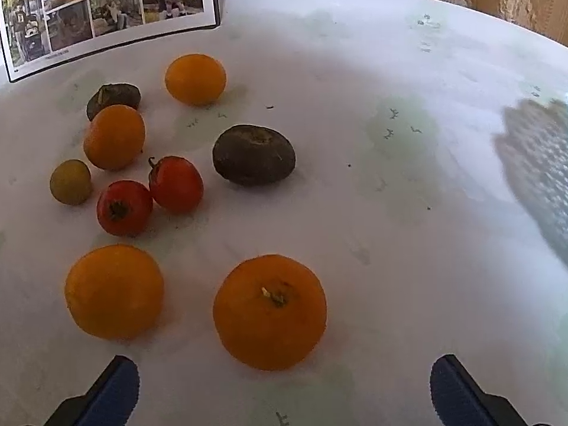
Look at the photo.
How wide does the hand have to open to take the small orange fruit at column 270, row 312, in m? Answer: 0.036 m
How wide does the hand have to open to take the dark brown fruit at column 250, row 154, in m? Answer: 0.040 m
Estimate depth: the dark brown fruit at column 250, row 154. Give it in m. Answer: 0.166 m
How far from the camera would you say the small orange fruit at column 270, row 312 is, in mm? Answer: 109 mm
